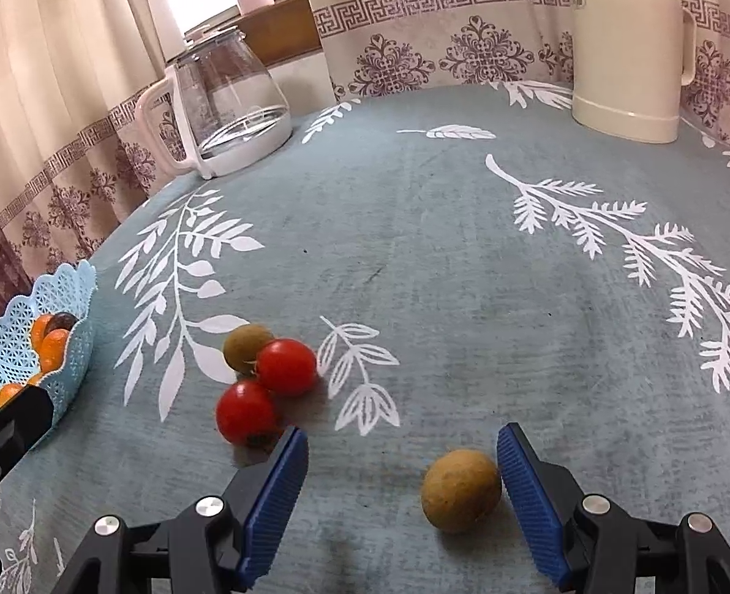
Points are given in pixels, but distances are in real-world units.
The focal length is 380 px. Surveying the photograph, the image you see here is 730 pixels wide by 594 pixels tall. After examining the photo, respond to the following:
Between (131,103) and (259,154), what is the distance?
40.7 cm

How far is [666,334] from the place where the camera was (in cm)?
13.3

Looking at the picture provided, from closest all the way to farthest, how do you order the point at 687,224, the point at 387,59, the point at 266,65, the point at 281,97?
the point at 687,224 < the point at 281,97 < the point at 387,59 < the point at 266,65

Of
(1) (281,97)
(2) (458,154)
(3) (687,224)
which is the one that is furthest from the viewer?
(1) (281,97)

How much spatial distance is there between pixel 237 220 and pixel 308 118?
0.29m

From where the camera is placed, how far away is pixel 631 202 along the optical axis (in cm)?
20.6

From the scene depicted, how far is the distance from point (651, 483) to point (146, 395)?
0.26m

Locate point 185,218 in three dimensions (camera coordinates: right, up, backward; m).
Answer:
(-0.199, 0.089, -0.378)

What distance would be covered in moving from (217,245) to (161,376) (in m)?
0.14

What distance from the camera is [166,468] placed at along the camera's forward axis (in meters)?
0.16

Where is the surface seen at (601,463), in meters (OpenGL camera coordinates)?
(0.084, -0.059, -0.106)

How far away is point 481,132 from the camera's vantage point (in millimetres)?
331

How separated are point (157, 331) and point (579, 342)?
26.4 cm

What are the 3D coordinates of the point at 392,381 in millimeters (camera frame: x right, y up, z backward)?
(12, -37, -162)

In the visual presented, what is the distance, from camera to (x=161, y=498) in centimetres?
14.3

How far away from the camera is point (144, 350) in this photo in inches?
9.17

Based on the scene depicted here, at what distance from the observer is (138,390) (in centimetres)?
20.5

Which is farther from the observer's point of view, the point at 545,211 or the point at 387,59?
the point at 387,59

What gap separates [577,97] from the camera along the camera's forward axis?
1.042ft

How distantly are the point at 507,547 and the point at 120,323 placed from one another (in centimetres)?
31.7

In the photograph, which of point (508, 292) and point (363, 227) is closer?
point (508, 292)

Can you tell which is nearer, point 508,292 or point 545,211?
point 508,292

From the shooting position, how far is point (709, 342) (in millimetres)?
120
